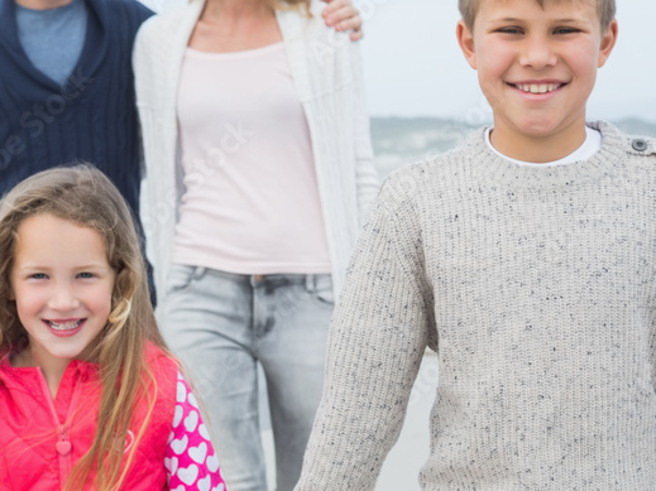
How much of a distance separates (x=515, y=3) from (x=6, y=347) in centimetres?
114

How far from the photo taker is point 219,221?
296 cm

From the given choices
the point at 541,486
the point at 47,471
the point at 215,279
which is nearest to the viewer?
the point at 541,486

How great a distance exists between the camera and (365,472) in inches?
72.8

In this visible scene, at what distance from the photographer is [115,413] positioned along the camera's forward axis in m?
2.13

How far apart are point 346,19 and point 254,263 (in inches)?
26.7

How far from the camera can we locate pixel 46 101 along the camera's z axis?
2929 millimetres

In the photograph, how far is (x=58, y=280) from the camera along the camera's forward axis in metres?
2.18

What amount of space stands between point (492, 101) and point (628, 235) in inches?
10.8

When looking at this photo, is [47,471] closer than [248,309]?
Yes

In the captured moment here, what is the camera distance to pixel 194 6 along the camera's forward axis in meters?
3.11

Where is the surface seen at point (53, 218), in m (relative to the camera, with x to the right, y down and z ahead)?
(-0.50, -0.05, 2.20)

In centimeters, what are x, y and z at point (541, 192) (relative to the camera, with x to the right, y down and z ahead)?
(31, -8, 178)

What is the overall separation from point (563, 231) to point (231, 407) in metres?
1.36

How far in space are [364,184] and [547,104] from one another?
1390 millimetres

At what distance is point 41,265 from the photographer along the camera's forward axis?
2.19 meters

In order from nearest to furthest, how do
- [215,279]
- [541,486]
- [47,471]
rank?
[541,486]
[47,471]
[215,279]

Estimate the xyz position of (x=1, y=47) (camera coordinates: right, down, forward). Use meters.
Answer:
(-0.80, -0.49, 2.95)

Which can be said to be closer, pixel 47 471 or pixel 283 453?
pixel 47 471

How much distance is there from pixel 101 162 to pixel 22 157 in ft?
0.66

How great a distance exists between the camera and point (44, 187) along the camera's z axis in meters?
2.25

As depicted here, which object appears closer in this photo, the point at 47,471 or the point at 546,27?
the point at 546,27

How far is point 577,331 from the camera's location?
1.74 metres
